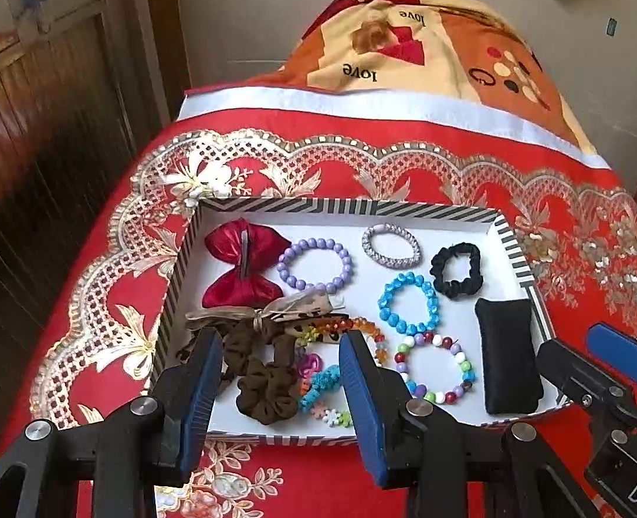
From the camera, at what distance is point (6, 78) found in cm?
26.6

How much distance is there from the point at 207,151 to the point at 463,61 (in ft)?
1.496

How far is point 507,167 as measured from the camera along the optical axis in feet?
1.445

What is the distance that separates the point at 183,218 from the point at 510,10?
2.533 ft

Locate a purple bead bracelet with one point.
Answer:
(316, 263)

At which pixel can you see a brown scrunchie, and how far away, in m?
[263, 390], 0.243 m

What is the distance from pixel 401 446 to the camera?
0.073 metres

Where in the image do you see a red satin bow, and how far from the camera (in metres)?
[243,263], 0.311 metres

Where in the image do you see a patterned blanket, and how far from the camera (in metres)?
(430,58), 0.486 metres

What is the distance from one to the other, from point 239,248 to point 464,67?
48.6 cm

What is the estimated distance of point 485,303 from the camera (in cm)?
30.3

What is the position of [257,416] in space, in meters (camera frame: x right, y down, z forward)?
(-0.040, 0.110, 0.232)

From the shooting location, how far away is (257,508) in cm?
20.3

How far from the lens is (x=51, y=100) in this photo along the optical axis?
366 mm

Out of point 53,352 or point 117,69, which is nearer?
point 53,352

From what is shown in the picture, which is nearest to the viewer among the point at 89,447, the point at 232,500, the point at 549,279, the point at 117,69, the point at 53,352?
the point at 89,447

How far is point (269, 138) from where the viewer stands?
43.1 cm

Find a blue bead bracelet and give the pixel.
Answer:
(407,303)

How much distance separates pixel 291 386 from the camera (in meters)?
0.248

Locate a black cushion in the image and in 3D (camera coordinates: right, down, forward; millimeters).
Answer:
[508,355], at (156, 77, 259)

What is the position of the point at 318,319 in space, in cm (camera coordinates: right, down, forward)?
(0.0, 4.9, 29.1)

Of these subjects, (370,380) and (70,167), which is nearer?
(370,380)

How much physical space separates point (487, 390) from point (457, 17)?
66.7 centimetres
